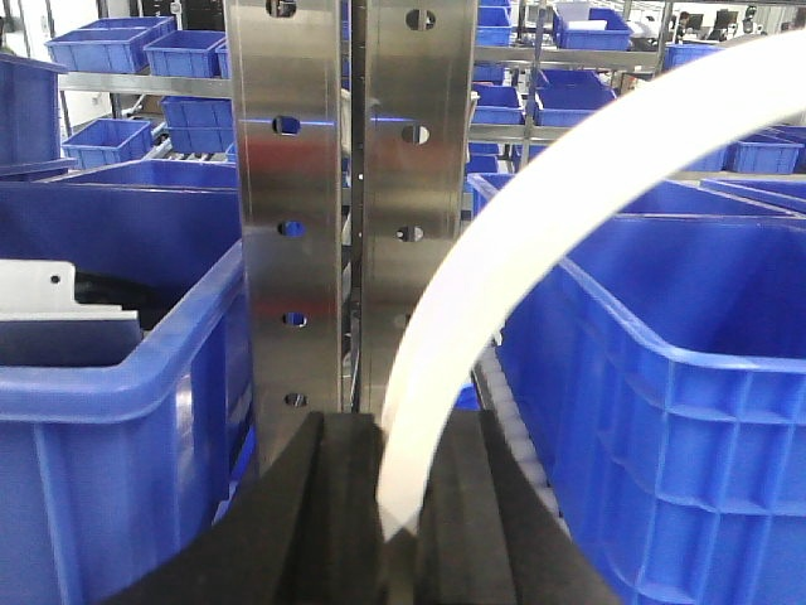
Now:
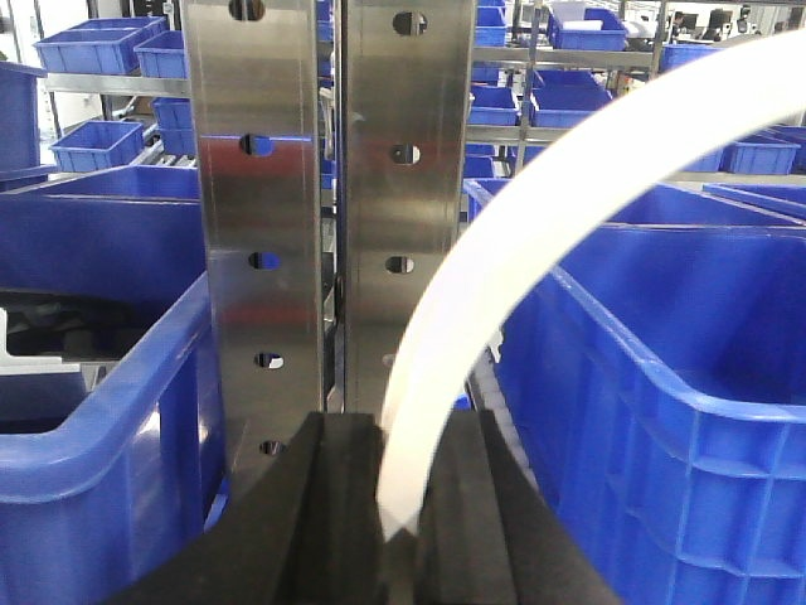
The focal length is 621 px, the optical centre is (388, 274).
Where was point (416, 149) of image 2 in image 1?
[425, 130]
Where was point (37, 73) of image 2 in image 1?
[58, 70]
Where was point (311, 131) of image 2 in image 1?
[334, 115]
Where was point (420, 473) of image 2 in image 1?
moved
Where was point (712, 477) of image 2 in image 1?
[685, 421]
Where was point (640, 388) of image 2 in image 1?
[625, 348]
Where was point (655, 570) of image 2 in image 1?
[638, 509]
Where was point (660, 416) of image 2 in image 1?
[642, 371]
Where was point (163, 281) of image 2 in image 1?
[182, 267]
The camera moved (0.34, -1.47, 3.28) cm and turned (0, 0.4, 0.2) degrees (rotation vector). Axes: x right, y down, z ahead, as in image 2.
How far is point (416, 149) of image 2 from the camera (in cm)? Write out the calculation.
In image 1: (425, 130)
Lens distortion: small
With the camera's turn undone = (425, 130) rotated by (0, -0.4, -0.2) degrees = (420, 130)
Shift in y = 130 - 149 = -19 px
Pixels from centre = 130 - 274 = -144 px
Depth = (focal length * move down - pixels from centre * move ahead) / shift = (621 * (-1.47) - (-144) * 3.28) / (-19) = (-912.87 - (-472.32)) / (-19) = -440.55 / (-19) = 23.2 cm
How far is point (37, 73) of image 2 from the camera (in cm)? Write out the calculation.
In image 1: (58, 70)
Lens distortion: small
With the camera's turn undone = (58, 70) rotated by (0, -0.4, -0.2) degrees = (52, 70)
Shift in x = 52 - 37 = 15 px
Pixels from centre = 52 - 388 = -336 px
Depth = (focal length * move right - pixels from centre * move ahead) / shift = (621 * 0.34 - (-336) * 3.28) / 15 = (211.14 - (-1102.08)) / 15 = 1313.22 / 15 = 87.5 cm
